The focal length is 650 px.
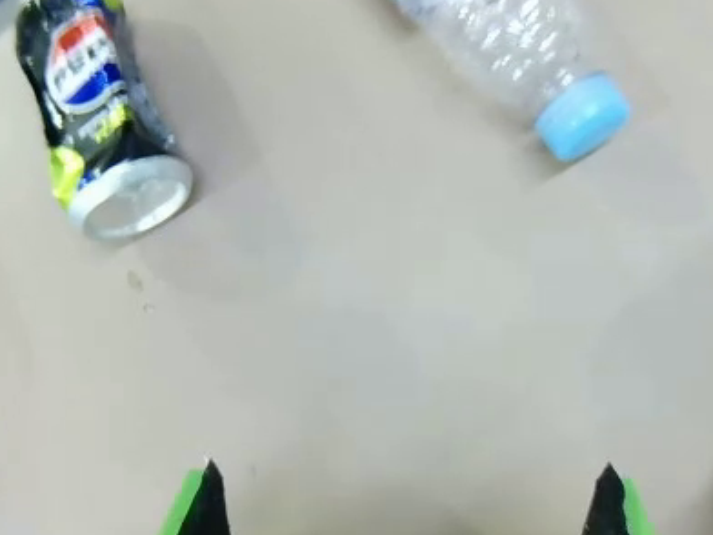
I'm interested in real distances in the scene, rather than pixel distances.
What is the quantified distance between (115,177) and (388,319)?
0.387 feet

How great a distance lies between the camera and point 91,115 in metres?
0.239

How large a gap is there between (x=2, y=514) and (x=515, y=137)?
0.284 m

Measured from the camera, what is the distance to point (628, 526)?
0.108 metres

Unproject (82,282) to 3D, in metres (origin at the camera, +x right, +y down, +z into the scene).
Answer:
(-0.123, 0.005, 0.278)

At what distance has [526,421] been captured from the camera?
0.238 m

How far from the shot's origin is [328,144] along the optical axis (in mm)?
273

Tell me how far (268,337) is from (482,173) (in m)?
0.108

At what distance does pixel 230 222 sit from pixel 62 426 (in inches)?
4.61

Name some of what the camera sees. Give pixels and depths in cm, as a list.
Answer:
- black printed metal can (104, 108): 24.0 cm
- tabletop (375, 301): 25.6 cm

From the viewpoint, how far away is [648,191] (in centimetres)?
24.8

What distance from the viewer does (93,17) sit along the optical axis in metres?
0.256

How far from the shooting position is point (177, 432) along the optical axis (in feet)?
0.843

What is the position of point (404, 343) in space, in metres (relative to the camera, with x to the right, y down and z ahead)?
(0.019, 0.029, 0.251)

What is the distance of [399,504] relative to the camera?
0.781 ft
